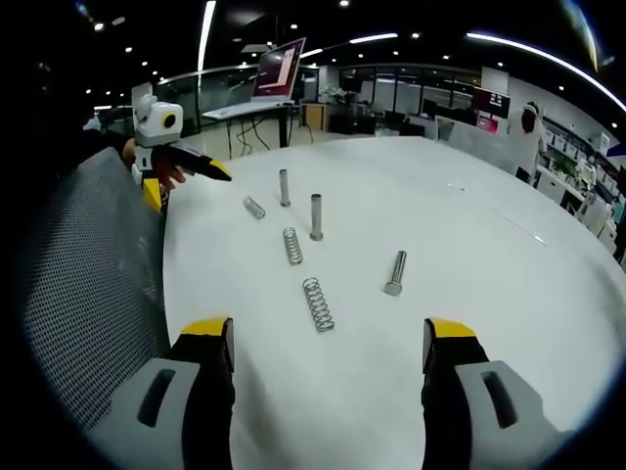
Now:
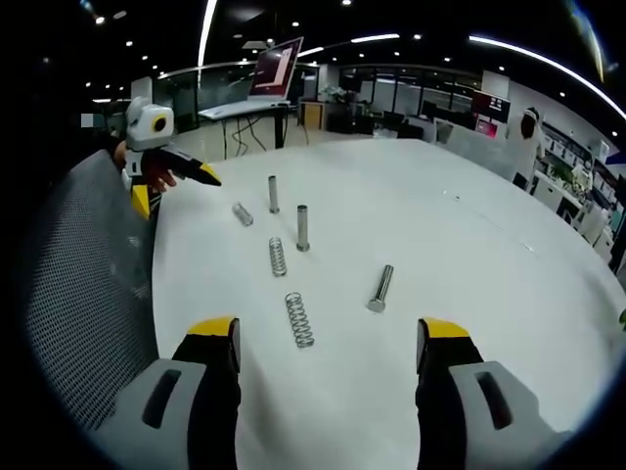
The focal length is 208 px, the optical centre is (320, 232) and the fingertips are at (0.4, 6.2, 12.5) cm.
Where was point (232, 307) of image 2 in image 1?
[245, 299]
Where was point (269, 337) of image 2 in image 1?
[287, 323]
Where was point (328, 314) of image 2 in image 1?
[345, 299]
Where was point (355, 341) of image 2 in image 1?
[373, 324]
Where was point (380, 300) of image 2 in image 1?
[396, 282]
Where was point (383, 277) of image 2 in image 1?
[397, 262]
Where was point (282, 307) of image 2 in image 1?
[299, 293]
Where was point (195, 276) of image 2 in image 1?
[208, 268]
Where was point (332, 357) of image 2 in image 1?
[351, 341]
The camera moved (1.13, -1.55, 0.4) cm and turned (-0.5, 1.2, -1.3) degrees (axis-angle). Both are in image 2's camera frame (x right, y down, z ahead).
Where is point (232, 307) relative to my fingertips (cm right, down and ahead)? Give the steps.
Match in image 1: (245, 299)
Lens distortion: too large to triangulate
Estimated depth ~ 18.2 cm
Right of the camera ~ -8.7 cm
Down from the camera ~ 7.4 cm
Offset = (right, down, depth) - fingertips = (-8.7, 7.4, 18.2) - (0.4, 6.2, 12.5) = (-9.1, 1.2, 5.7) cm
Is that point where the fingertips would close? no
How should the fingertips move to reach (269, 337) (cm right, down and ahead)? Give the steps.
Match in image 1: (287, 323)
Lens distortion: too large to triangulate
Estimated depth ~ 16.2 cm
Right of the camera ~ -4.5 cm
Down from the camera ~ 9.1 cm
Offset = (right, down, depth) - fingertips = (-4.5, 9.1, 16.2) - (0.4, 6.2, 12.5) = (-4.9, 2.9, 3.7) cm
Is that point where the fingertips would close? no
